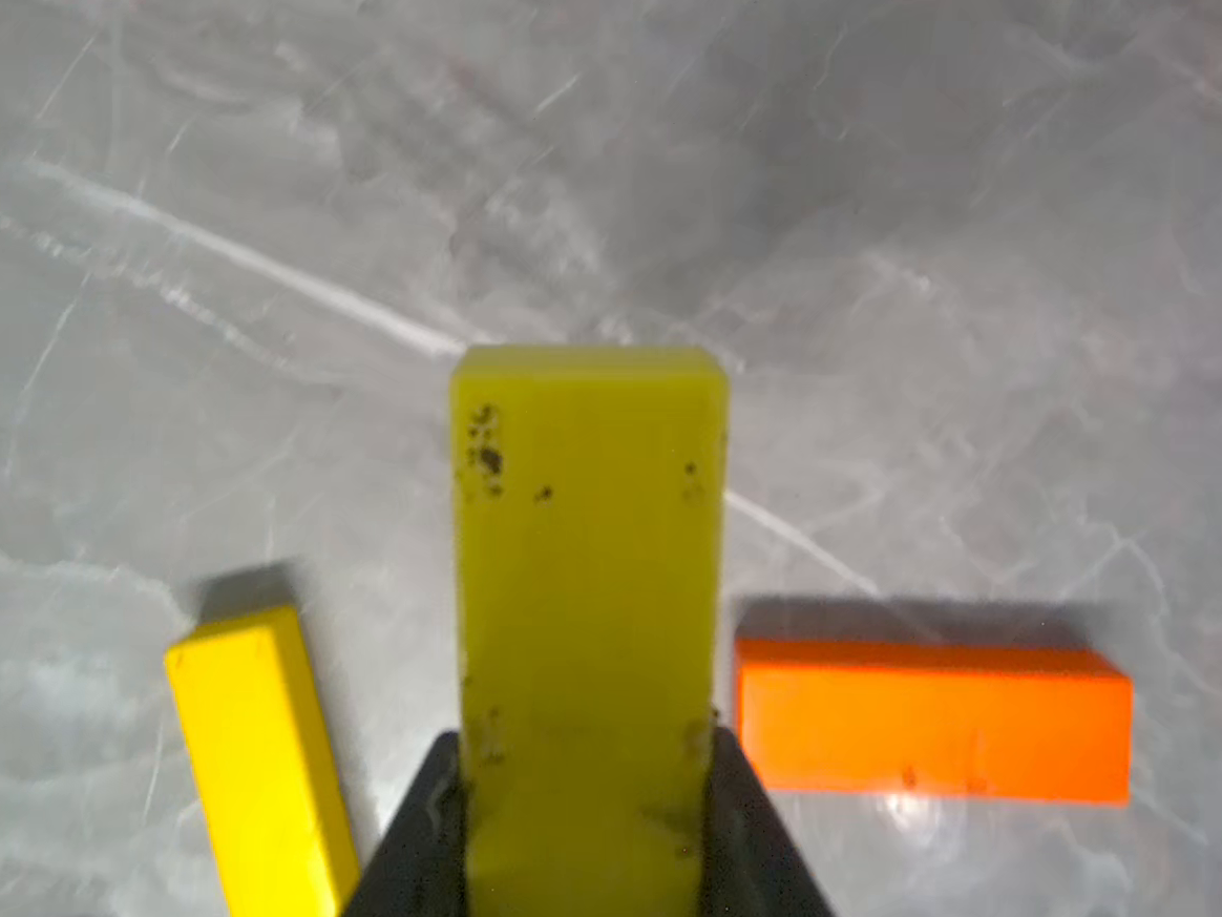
> depth of the yellow block seen at <241, 678>
[a] 18 cm
[b] 69 cm
[c] 35 cm
[d] 135 cm
[a]
> I'd like to know the distance between the yellow block seen at <241, 678> and the yellow-green block seen at <591, 432>.
[a] 8 cm
[b] 2 cm
[c] 15 cm
[d] 4 cm
[c]
> what length is the orange bar seen at <858, 716>
[a] 6 cm
[b] 9 cm
[b]
> Camera-to-orange bar seen at <858, 716> range?
[a] 24 cm
[b] 17 cm
[c] 12 cm
[d] 35 cm
[b]
